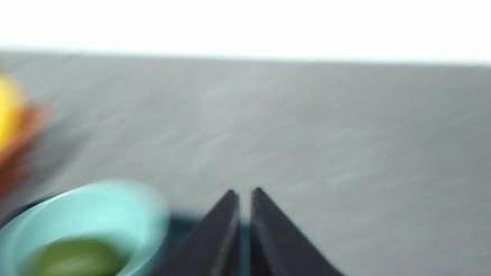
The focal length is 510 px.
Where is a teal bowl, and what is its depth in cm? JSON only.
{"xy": [118, 212], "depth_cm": 42.9}
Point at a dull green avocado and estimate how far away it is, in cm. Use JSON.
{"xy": [69, 266], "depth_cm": 36.9}
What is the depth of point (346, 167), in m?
0.524
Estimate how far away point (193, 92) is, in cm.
69.0
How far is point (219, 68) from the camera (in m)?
0.748
